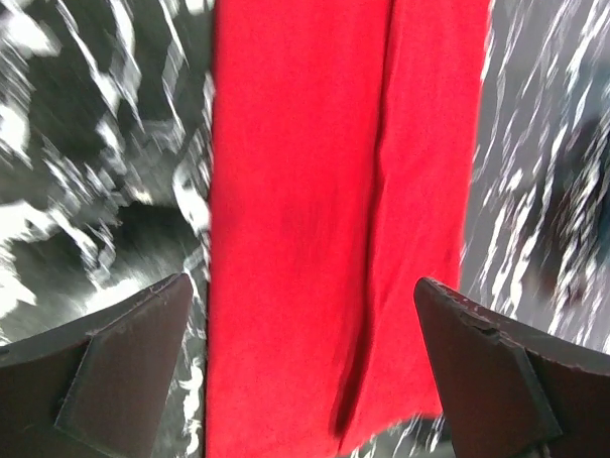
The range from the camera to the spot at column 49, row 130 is 0.169 m.
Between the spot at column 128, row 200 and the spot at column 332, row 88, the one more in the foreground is the spot at column 128, row 200.
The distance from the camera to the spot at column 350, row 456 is 0.316 m.
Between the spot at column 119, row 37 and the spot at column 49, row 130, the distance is 0.052 m.
